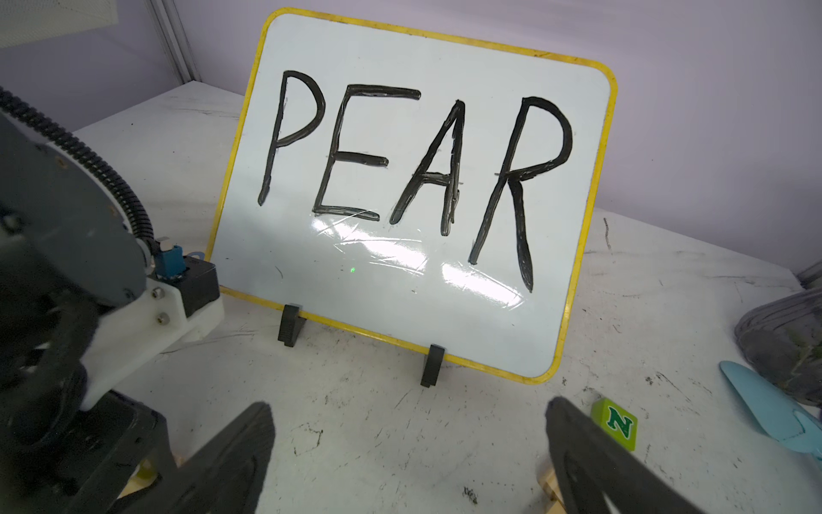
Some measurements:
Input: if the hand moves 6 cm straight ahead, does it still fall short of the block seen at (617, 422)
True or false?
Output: True.
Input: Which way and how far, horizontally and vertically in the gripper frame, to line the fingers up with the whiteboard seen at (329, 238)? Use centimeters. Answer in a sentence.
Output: Move the gripper 7.6 cm to the left and 2.7 cm down.
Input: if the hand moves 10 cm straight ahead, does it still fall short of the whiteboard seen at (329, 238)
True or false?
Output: True.
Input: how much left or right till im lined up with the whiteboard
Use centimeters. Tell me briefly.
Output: From here, 7.6 cm to the left.
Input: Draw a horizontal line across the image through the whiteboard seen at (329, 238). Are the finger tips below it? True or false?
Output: True.
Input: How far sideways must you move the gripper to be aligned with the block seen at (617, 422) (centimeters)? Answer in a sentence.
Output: It comes to 18.6 cm to the right.
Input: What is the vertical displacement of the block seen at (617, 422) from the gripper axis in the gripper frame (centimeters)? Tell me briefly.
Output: Just 15.2 cm down.
